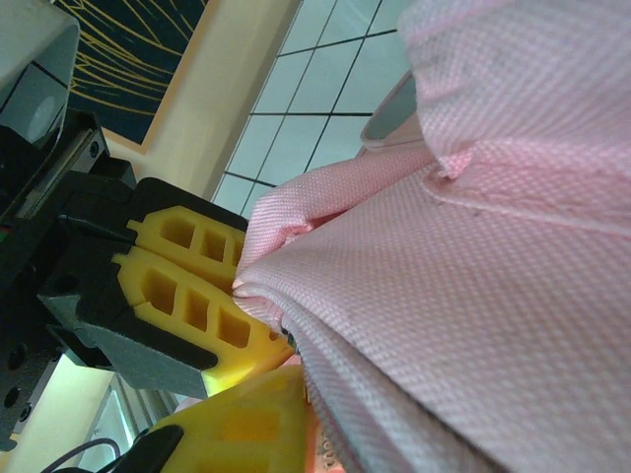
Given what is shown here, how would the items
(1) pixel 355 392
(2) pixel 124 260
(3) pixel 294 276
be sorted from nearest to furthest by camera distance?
(1) pixel 355 392 < (3) pixel 294 276 < (2) pixel 124 260

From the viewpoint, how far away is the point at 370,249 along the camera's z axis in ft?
0.271

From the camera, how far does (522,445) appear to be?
45 mm

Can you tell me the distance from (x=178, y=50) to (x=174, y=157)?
16.2cm

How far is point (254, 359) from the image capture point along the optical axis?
4.51 inches

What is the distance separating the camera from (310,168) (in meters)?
0.448

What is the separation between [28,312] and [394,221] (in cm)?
10.0

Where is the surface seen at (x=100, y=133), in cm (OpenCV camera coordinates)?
(-7.8, -3.9, 14.1)

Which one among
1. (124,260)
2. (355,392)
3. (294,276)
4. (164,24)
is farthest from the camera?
(164,24)

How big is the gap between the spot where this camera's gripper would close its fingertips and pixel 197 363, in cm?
3.7

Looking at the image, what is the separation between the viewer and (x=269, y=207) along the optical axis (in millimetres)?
113

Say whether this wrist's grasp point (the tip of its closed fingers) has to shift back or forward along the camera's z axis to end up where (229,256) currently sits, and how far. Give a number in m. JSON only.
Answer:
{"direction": "forward", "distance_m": 0.034}

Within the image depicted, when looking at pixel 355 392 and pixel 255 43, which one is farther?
pixel 255 43

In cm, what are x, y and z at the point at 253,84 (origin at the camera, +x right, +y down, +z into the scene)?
(-10.6, -27.1, 67.2)

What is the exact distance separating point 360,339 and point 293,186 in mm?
57

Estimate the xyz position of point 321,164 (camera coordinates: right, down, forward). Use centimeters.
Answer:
(0.7, -8.5, 43.5)

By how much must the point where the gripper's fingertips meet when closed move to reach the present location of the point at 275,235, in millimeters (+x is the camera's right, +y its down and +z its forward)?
(-13, -36, 17)

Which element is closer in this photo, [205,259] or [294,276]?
[294,276]

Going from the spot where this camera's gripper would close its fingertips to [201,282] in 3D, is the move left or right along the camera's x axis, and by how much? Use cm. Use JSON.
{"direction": "left", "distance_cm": 3.6}

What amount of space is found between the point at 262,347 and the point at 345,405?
0.054 metres

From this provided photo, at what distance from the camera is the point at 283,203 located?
0.360 ft

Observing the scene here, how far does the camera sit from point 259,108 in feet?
1.949

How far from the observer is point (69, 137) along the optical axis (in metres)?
0.134

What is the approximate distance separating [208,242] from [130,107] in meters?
0.545

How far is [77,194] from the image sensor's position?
0.385 ft

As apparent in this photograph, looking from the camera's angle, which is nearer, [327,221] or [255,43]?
[327,221]

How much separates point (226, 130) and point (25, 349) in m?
0.603
